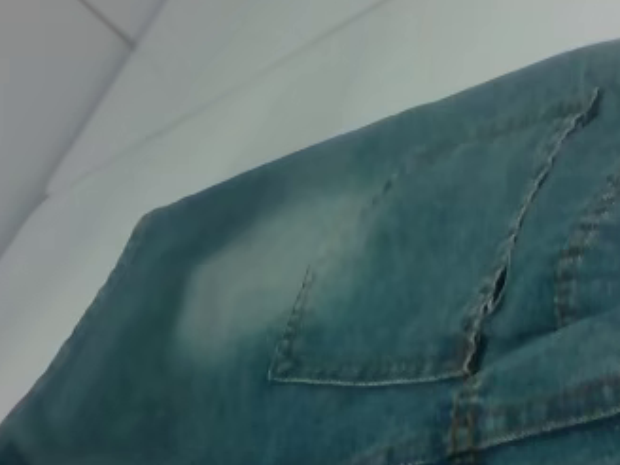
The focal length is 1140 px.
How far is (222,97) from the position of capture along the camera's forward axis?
79.1 centimetres

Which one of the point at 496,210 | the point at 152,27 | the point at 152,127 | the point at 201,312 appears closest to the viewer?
the point at 496,210

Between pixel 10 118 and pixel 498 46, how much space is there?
0.65 m

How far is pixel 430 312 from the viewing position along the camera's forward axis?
1.310ft

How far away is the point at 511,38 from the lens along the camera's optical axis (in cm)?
49.7

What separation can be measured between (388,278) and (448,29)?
0.17m

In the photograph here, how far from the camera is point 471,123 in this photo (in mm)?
464

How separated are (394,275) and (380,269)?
0.01 meters

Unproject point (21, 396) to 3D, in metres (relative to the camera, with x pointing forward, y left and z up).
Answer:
(0.704, 0.177, -0.101)

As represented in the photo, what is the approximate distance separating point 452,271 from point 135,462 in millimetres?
188

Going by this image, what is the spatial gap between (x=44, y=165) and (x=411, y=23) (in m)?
0.54

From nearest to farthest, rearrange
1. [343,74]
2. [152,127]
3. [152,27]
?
[343,74], [152,127], [152,27]

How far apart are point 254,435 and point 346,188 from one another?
13.3 centimetres

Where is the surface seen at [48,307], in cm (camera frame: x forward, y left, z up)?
(78.4, 17.9, -5.1)

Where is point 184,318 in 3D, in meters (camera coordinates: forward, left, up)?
(0.575, 0.063, -0.043)

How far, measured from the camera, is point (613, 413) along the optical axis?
0.28 metres

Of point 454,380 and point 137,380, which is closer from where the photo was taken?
point 454,380

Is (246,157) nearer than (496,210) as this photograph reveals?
No

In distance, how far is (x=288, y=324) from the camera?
0.48 metres

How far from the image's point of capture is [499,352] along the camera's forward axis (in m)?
0.35

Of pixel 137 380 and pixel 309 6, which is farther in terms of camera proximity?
pixel 309 6

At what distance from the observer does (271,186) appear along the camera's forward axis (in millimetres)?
594

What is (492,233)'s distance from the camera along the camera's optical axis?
1.304ft
